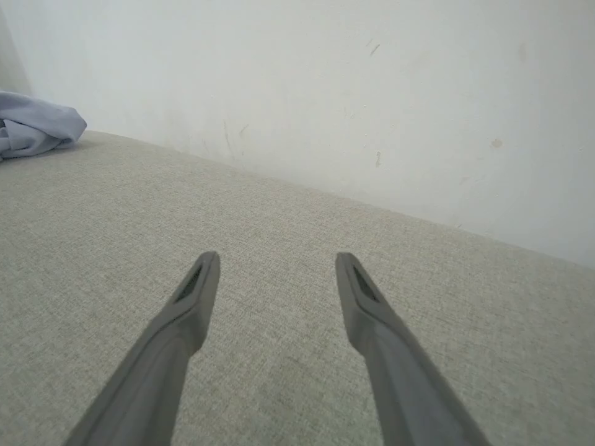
camera-to-wall @ column 380, row 93 minus camera-to-surface at column 457, row 370? Give it in cm. Answer in JSON. -> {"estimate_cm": 24.3}
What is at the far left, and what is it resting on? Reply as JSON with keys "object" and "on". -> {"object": "crumpled fabric", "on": "grey-beige surface"}
The surface at column 305, row 340 or the surface at column 331, row 420: which one is nearer the camera? Answer in JSON. -> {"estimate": "surface at column 331, row 420"}
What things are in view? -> Gripper fingers, textured surface, pale wall, crumpled fabric
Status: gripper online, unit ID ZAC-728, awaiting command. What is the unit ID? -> ZAC-728
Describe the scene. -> Two dark gripper fingers reach over a wide, mostly empty grey-beige surface with a fine texture. A pale wall with scuffs and marks runs along the back. Some crumpled bluish-grey fabric lies at the far left.
Estimate how far from the lens the surface at column 235, row 139 is. Give it in cm. Answer in JSON. -> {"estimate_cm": 53.3}
Now determine: the surface at column 242, row 210 or the surface at column 85, row 309, which is farther from the camera? Answer in JSON. -> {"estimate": "surface at column 242, row 210"}
